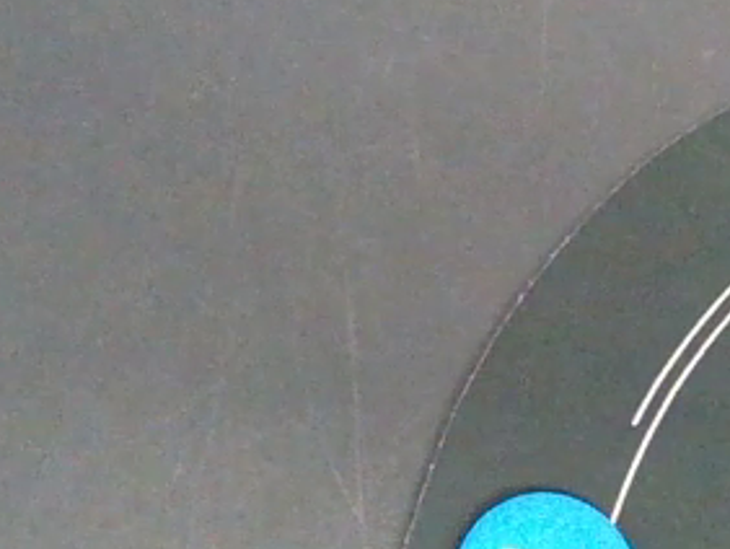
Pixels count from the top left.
The distance between the camera and the spot at column 22, row 291 comes out to 289 millimetres.
In this image, the depth of the spot at column 345, row 81 is roughly 315 millimetres.
Between the spot at column 236, row 470 and the spot at column 723, row 361, the distance is 137 millimetres.
Given the spot at column 236, row 470 and the spot at column 679, row 86, the farther one from the lens is the spot at column 679, row 86.
The spot at column 1, row 260 lies at roughly 293 millimetres from the camera.
The picture puts the spot at column 146, row 97 at a depth of 313 millimetres.
By my estimate, the spot at column 723, row 361 is 278 millimetres from the camera.
